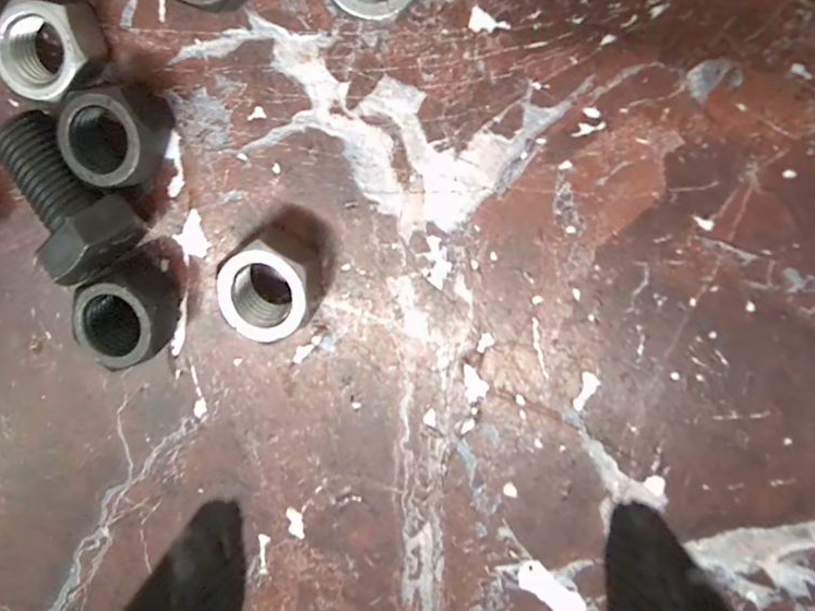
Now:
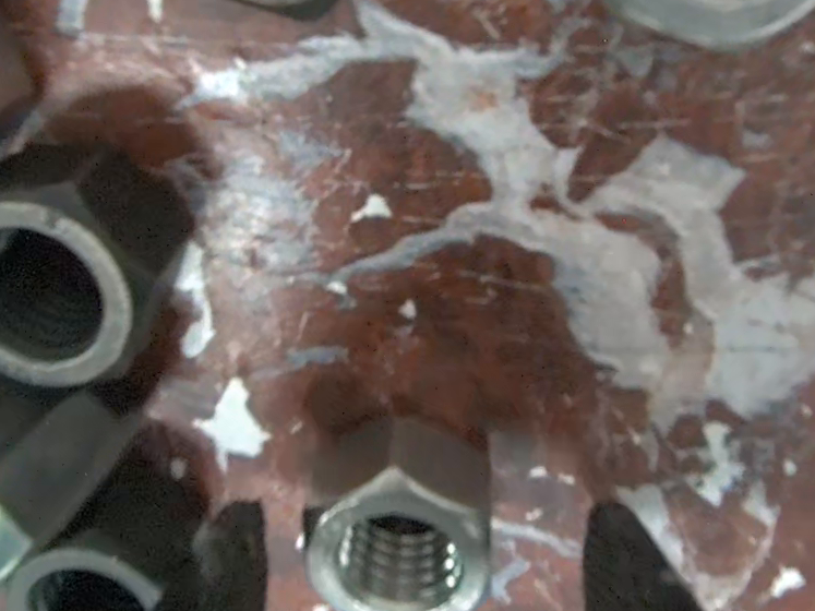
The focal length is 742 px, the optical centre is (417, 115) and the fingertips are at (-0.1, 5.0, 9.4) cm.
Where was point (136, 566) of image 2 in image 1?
[138, 297]
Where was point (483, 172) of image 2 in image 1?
[307, 94]
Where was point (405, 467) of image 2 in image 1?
[265, 241]
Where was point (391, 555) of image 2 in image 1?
[265, 304]
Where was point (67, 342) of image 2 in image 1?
[111, 165]
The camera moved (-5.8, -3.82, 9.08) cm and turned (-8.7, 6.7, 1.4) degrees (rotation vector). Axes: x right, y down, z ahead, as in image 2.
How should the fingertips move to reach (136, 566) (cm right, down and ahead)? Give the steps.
In image 1: (138, 297)
Lens distortion: small
Corrected for the turn = (138, 297) rotated by (8.7, -6.7, -1.4) degrees = (46, 195)
Disparity in y = 195 - 566 = -371 px
Pixels from centre = 195 - 115 = 80 px
Depth = (focal length × move down - pixels from centre × move ahead) / disparity = (742 × (-3.82) - 80 × 9.08) / (-371) = (-2834.44 - 726.4) / (-371) = -3560.84 / (-371) = 9.6 cm
Right of the camera ≈ -3.6 cm
Down from the camera ≈ 5.5 cm
From the fingertips = (right, down, depth) - fingertips = (-3.6, 5.5, 9.6) - (-0.1, 5.0, 9.4) = (-3.5, 0.5, 0.2) cm
Between the fingers? maybe
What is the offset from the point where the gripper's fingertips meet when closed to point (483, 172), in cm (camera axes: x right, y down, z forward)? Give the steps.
In image 1: (307, 94)
Lens distortion: small
Corrected for the turn = (307, 94) rotated by (8.7, -6.7, -1.4) degrees = (212, -18)
Disparity in x = 212 - 483 = -271 px
Pixels from centre = 212 - 417 = -205 px
Depth = (focal length × move right - pixels from centre × move ahead) / disparity = (742 × (-5.8) - (-205) × 9.08) / (-271) = (-4303.6 - (-1861.4)) / (-271) = -2442.2 / (-271) = 9.0 cm
Right of the camera = (x - centre x) × depth / focal length = (483 - 417) × 9.0 / 742 = 0.8 cm
Down from the camera = (y - centre y) × depth / focal length = (172 - 115) × 9.0 / 742 = 0.7 cm
From the fingertips = (right, down, depth) - fingertips = (0.8, 0.7, 9.0) - (-0.1, 5.0, 9.4) = (0.9, -4.3, -0.4) cm
Between the fingers? no
